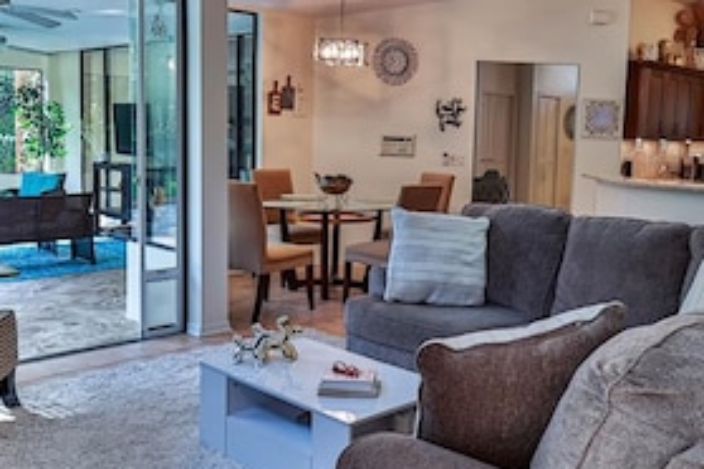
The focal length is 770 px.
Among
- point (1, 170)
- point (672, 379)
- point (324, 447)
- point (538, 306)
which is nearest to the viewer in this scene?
point (672, 379)

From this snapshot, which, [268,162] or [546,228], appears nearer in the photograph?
[546,228]

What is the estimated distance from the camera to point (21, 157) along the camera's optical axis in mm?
11298

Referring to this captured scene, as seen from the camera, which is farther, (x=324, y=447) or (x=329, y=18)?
(x=329, y=18)

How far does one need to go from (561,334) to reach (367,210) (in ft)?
14.8

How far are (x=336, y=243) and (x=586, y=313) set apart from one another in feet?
15.3

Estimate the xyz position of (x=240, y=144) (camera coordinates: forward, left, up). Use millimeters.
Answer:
(8202, 1118, 944)

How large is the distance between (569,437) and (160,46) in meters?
4.08

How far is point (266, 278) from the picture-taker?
5562mm

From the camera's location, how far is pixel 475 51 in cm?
754

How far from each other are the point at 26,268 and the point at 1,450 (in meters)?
4.38

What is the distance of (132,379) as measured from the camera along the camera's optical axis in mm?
4132

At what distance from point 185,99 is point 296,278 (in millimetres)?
2079

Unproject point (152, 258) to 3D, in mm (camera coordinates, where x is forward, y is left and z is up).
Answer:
(4991, 1215, -144)

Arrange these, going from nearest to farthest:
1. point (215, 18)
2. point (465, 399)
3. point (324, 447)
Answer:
1. point (465, 399)
2. point (324, 447)
3. point (215, 18)

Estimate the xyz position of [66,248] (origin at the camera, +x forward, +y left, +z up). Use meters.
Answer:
(8.53, 2.95, -0.13)

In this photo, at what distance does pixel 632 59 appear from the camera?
6.84 meters

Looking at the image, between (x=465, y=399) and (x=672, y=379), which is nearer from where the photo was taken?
(x=672, y=379)

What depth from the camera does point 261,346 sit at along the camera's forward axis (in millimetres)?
3154

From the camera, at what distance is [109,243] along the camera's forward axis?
29.9 ft

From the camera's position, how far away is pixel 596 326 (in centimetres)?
174

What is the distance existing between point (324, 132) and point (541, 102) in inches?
106

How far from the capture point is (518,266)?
12.6 ft
